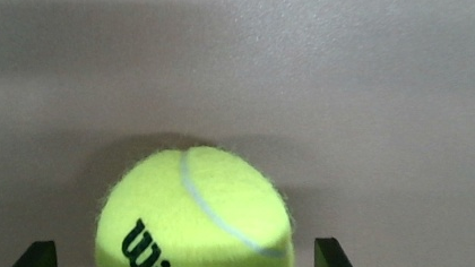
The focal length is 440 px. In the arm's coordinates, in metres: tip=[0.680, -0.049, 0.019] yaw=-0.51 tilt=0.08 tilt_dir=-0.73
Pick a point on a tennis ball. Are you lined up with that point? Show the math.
Tennis ball: at (193, 247)
Going straight down, the gripper lands at: (186, 249)
Error right in the picture ≈ 0.001 m
Error up in the picture ≈ 0.018 m
Picture right, in the arm's axes = (cos(yaw), sin(yaw)) = (cos(-0.51), sin(-0.51)) = (0.873, -0.488)
Picture up, in the arm's axes = (-sin(yaw), cos(yaw)) = (0.488, 0.873)
Move = error right · picture right + error up · picture up = 0.001 · (0.873, -0.488) + 0.018 · (0.488, 0.873) = (0.010, 0.015) m
Target = tip + move = (0.680, -0.049) + (0.010, 0.015) = (0.690, -0.034) m
Length of the move = √(0.010² + 0.015²) = 0.018 m
Lined up (within 0.02 m)? 0.018 < 0.02, so yes
